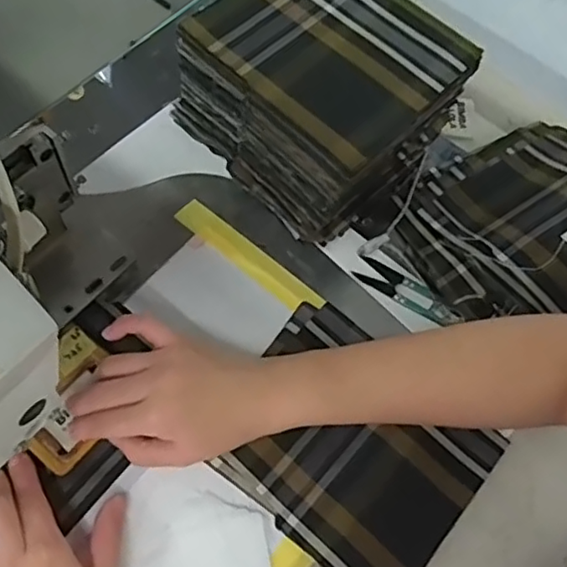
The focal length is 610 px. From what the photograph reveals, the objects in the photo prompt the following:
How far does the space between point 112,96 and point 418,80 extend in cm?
27.9

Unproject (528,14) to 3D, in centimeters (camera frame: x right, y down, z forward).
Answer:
(28.1, -30.8, 70.5)

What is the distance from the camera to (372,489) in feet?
1.389

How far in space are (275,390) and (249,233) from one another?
0.491ft

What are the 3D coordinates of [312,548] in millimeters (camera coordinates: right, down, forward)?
(19, 173, 403)

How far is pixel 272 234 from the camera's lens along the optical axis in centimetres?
49.8

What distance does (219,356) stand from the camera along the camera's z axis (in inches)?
16.29

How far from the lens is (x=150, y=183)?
0.513 metres

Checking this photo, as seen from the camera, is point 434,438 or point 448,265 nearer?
point 434,438

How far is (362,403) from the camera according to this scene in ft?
1.347

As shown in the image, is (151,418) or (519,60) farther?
(519,60)

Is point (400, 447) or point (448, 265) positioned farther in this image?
point (448, 265)

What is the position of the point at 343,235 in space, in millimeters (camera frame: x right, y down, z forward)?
(49, -39, 506)

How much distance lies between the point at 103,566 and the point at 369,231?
314mm

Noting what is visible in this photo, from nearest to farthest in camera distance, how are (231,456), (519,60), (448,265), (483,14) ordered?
1. (231,456)
2. (448,265)
3. (519,60)
4. (483,14)

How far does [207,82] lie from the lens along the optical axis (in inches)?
17.83

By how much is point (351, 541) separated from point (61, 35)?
1.647 ft

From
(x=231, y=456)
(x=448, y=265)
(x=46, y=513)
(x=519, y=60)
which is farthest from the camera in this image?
(x=519, y=60)

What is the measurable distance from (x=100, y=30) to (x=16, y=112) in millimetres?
125

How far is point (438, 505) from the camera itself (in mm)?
423

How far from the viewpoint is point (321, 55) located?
17.05 inches

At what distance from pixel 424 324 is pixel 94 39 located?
15.87 inches

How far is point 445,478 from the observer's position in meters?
0.431
